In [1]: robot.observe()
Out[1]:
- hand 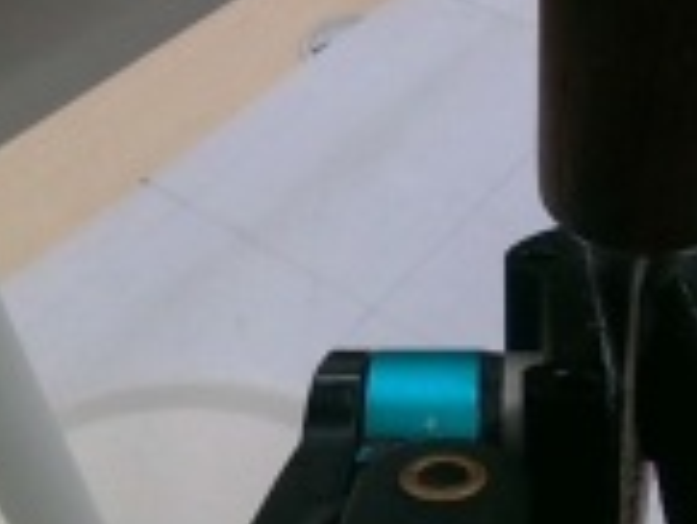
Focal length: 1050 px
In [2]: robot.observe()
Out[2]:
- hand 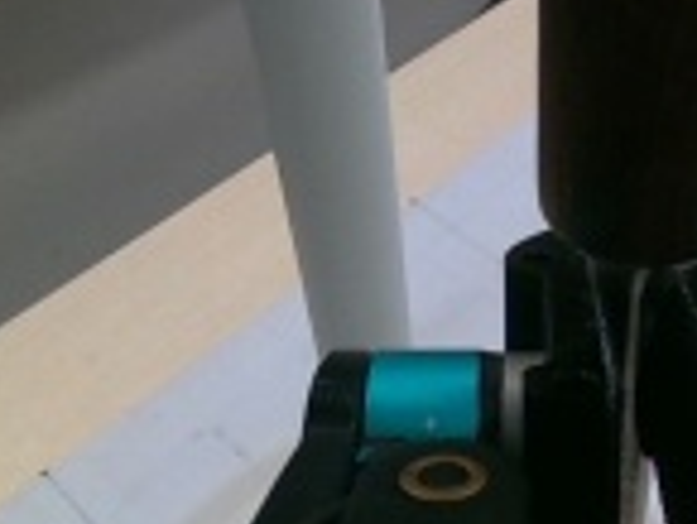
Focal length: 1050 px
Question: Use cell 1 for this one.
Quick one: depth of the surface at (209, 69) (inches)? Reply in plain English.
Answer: About 22.1 inches.

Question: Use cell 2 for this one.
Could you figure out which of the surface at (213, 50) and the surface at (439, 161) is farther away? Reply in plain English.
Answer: The surface at (213, 50) is more distant.

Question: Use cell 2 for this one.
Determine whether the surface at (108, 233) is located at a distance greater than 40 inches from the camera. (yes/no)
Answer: yes

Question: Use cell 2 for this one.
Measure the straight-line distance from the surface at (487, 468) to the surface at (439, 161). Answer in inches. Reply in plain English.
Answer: My estimate is 17.9 inches.

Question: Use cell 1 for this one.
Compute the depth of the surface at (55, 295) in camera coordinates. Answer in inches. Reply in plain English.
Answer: The camera is 17.3 inches from the surface at (55, 295).

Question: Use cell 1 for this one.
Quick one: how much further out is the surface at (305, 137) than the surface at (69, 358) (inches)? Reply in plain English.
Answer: by 3.1 inches

